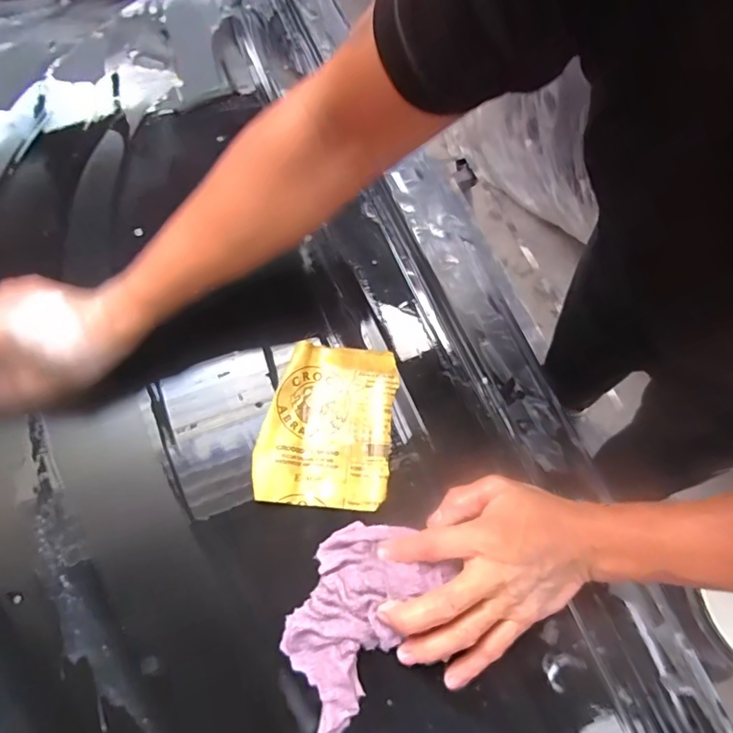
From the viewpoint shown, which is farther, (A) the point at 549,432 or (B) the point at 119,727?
(A) the point at 549,432

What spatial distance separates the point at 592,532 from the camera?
353 millimetres

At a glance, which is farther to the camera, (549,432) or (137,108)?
(137,108)

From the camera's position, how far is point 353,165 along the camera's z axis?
0.341 metres

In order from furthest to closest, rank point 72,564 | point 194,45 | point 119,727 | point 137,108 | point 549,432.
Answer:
point 194,45
point 137,108
point 549,432
point 72,564
point 119,727

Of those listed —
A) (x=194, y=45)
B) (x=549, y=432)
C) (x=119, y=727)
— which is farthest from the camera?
(x=194, y=45)

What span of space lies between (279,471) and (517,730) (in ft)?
0.845

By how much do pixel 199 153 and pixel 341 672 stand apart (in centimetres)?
53.6

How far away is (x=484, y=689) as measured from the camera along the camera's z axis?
0.346 meters

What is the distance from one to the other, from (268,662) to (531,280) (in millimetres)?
1899

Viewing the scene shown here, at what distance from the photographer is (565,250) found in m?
1.983

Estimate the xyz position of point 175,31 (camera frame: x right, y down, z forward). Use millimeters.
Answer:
(-260, -457, 643)

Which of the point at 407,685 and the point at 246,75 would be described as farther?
the point at 246,75

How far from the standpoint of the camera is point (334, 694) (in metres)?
0.331

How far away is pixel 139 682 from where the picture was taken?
0.338m

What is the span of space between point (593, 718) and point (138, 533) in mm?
381

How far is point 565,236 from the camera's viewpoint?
199.8 centimetres

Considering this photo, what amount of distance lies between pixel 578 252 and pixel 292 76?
1.686 metres

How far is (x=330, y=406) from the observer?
0.417 meters

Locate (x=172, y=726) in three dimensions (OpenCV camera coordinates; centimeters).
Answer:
(-13.6, 25.2, 33.0)

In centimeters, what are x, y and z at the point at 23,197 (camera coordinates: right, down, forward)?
(-36.9, -18.2, 50.7)

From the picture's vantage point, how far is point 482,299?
48.0 cm

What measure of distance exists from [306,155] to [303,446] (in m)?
0.227
